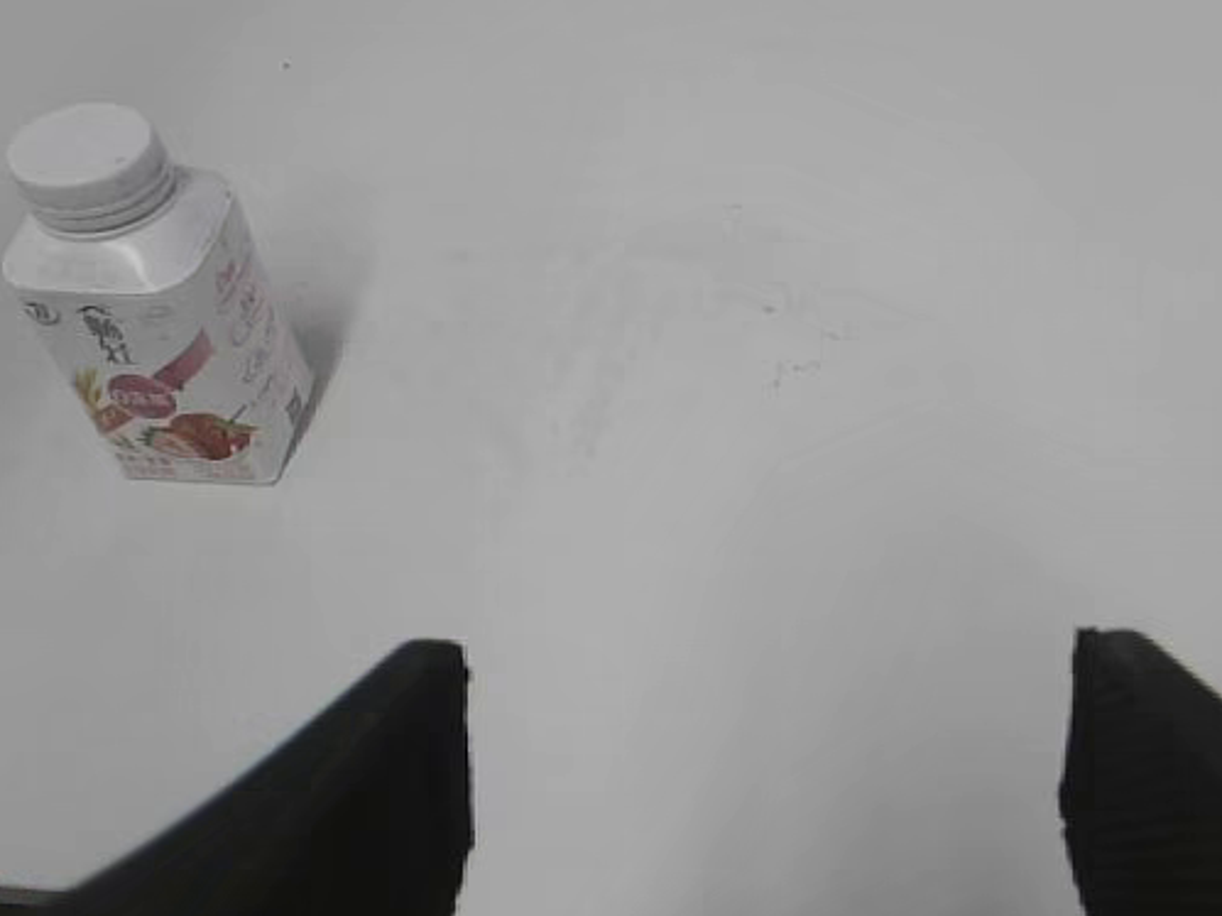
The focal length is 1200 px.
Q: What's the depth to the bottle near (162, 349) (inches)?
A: 14.2 inches.
